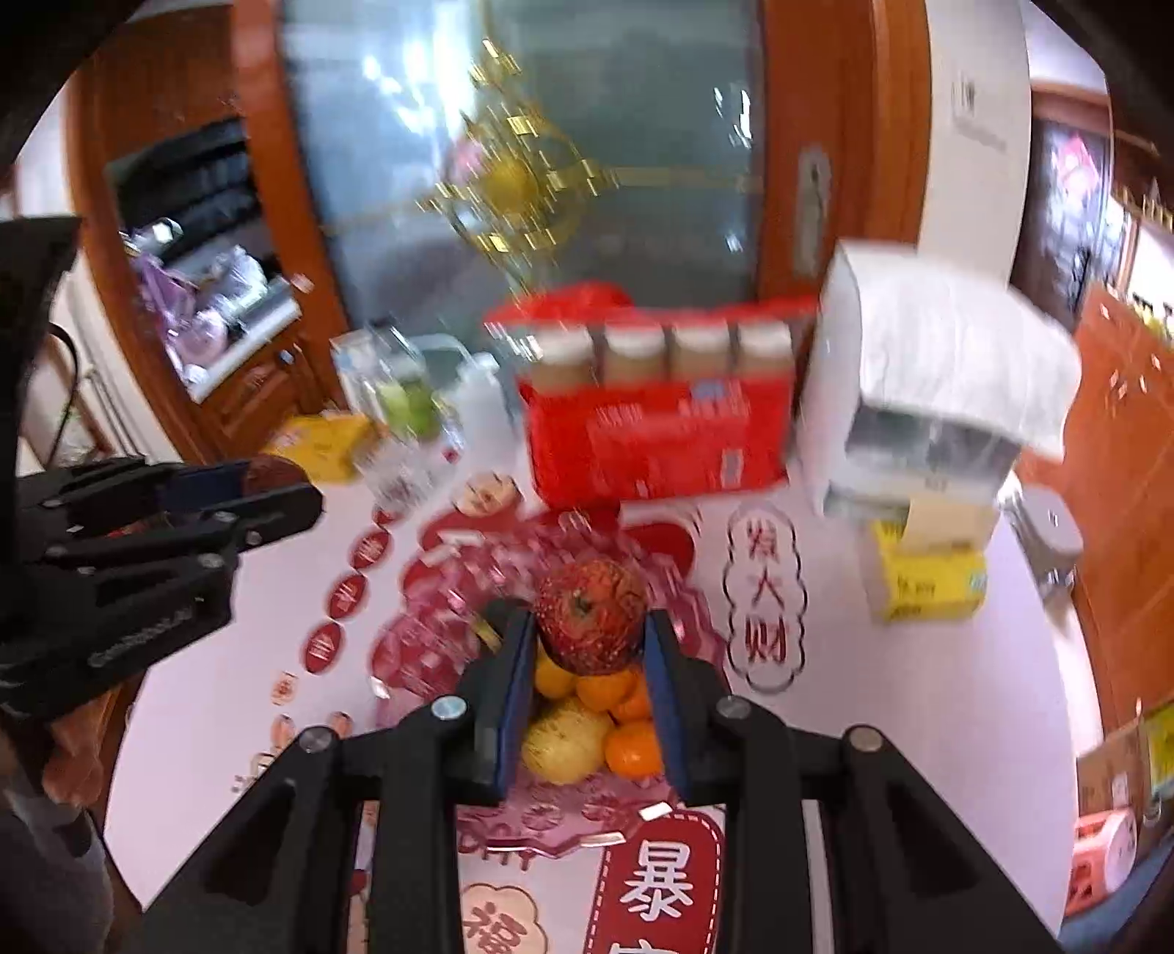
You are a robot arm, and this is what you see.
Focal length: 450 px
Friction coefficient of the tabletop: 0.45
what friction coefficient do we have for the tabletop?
The tabletop's friction coefficient is 0.45.
how wide the red wrinkled apple @ (591, 615) is?
Just about 2.9 centimetres.
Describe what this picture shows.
A gripper works over a pink table with Chinese lettering, a plate of fruit, a red pack and other household items, with a glass-paneled door behind.
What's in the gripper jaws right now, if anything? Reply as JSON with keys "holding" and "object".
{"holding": true, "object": "round red fruit"}
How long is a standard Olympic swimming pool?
50 meters
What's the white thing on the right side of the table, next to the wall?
It's a boxy white item with a white cloth draped over its top.
